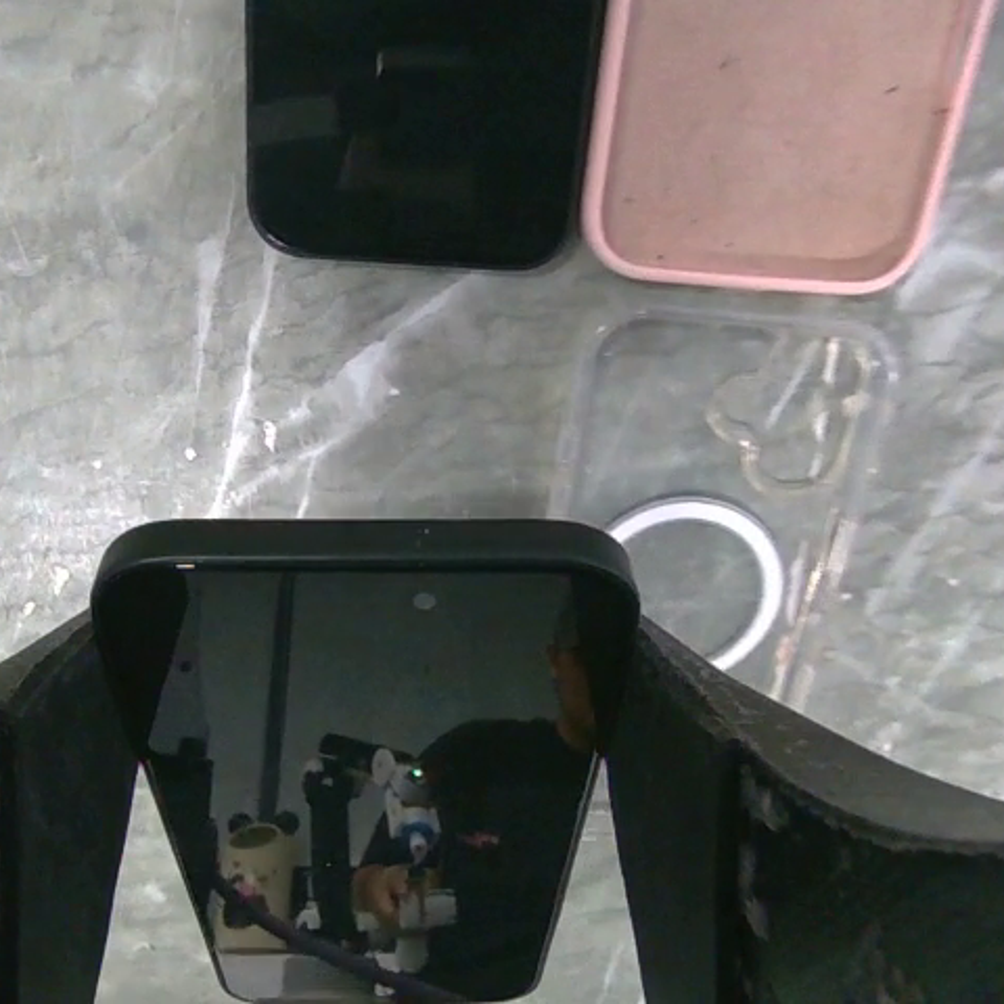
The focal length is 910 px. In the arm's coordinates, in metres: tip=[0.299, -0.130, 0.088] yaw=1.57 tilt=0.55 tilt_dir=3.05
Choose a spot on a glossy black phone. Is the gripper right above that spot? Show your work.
Glossy black phone: pixel (364, 797)
Going straight down, the gripper lands at: (381, 613)
Gap right in the image ≈ -0.002 m
Gap up in the image ≈ -0.025 m
Image right, in the arm's axes = (cos(yaw), sin(yaw)) = (cos(1.57), sin(1.57)) = (0.001, 1.000)
Image up, in the arm's axes = (-sin(yaw), cos(yaw)) = (-1.000, 0.001)
Move = gap right * image right + gap up * image up = -0.002 * (0.001, 1.000) + (-0.025) * (-1.000, 0.001) = (0.025, -0.002) m
Goal = tip + move = (0.299, -0.130) + (0.025, -0.002) = (0.324, -0.132) m
Distance to move = sqrt(0.025^2 + (-0.002)^2) = 0.025 m
Lined up (within 0.02 m)? 0.025 >= 0.02, so no
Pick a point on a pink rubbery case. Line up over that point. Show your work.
Pink rubbery case: pixel (783, 139)
Going straight down, the gripper lands at: (381, 613)
Gap right in the image ≈ 0.088 m
Gap up in the image ≈ 0.078 m
Image right, in the arm's axes = (cos(yaw), sin(yaw)) = (cos(1.57), sin(1.57)) = (0.001, 1.000)
Image up, in the arm's axes = (-sin(yaw), cos(yaw)) = (-1.000, 0.001)
Move = gap right * image right + gap up * image up = 0.088 * (0.001, 1.000) + 0.078 * (-1.000, 0.001) = (-0.078, 0.088) m
Goal = tip + move = (0.299, -0.130) + (-0.078, 0.088) = (0.221, -0.042) m
Distance to move = sqrt((-0.078)^2 + 0.088^2) = 0.118 m
Already lined up (within 0.02 m)? 0.118 >= 0.02, so no
